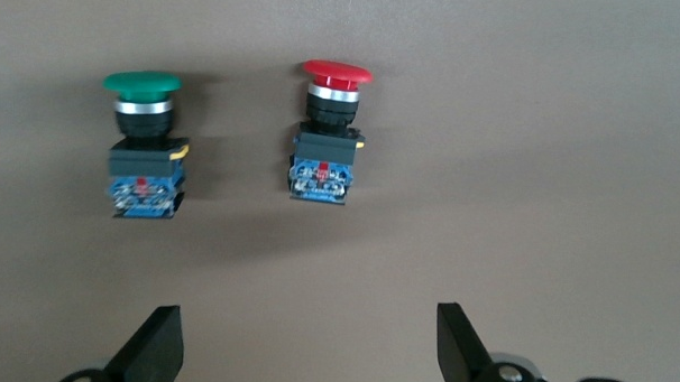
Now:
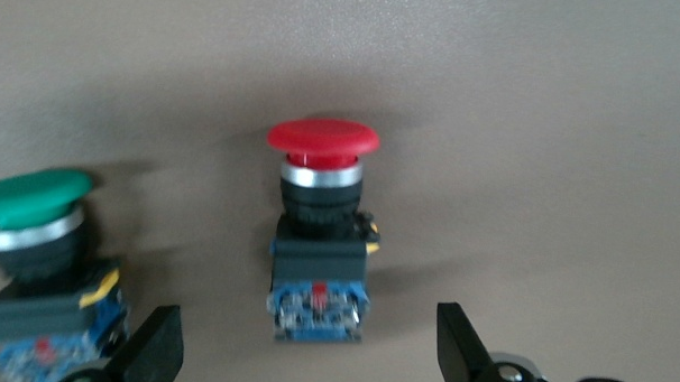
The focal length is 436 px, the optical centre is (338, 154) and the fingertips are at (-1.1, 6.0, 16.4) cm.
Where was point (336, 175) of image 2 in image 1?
[344, 94]
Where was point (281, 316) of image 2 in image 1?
[297, 181]
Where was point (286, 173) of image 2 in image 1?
[312, 89]
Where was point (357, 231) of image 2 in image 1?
[350, 135]
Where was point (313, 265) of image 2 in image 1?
[321, 150]
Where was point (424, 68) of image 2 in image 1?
[405, 39]
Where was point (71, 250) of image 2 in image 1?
[166, 123]
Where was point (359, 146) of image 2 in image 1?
[361, 78]
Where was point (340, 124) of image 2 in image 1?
[348, 65]
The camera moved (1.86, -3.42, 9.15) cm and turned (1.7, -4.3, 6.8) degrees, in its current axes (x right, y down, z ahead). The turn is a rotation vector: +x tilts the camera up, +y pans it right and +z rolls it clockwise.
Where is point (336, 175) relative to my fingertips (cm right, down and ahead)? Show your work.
In image 1: (344, 94)
Lens distortion: small
Without the rotation = (344, 94) rotated by (-1.7, 4.3, -6.8) degrees = (370, 105)
Shift in y = 105 − 175 = -70 px
Pixels from centre = 105 − 154 = -49 px
Depth = (focal length × move down − pixels from centre × move ahead) / shift = (436 × (-3.42) − (-49) × 9.15) / (-70) = (-1491.12 − (-448.35)) / (-70) = -1042.77 / (-70) = 14.9 cm
Right of the camera = (x − centre x) × depth / focal length = (336 − 338) × 14.9 / 436 = -0.1 cm
Down from the camera = (y − centre y) × depth / focal length = (175 − 154) × 14.9 / 436 = 0.7 cm
From the fingertips = (right, down, depth) − fingertips = (-0.1, 0.7, 14.9) − (-1.1, 6.0, 16.4) = (1.0, -5.3, -1.5) cm
If I closed now, would that point be between the fingertips? no
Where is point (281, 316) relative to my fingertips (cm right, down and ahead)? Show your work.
In image 1: (297, 181)
Lens distortion: small
Without the rotation = (297, 181) rotated by (-1.7, 4.3, -6.8) degrees = (334, 197)
Shift in y = 197 − 316 = -119 px
Pixels from centre = 197 − 154 = 43 px
Depth = (focal length × move down − pixels from centre × move ahead) / shift = (436 × (-3.42) − 43 × 9.15) / (-119) = (-1491.12 − 393.45) / (-119) = -1884.57 / (-119) = 15.8 cm
Right of the camera = (x − centre x) × depth / focal length = (281 − 338) × 15.8 / 436 = -2.1 cm
Down from the camera = (y − centre y) × depth / focal length = (316 − 154) × 15.8 / 436 = 5.9 cm
From the fingertips = (right, down, depth) − fingertips = (-2.1, 5.9, 15.8) − (-1.1, 6.0, 16.4) = (-1.0, -0.1, -0.6) cm
If I closed now, would that point be between the fingertips? yes
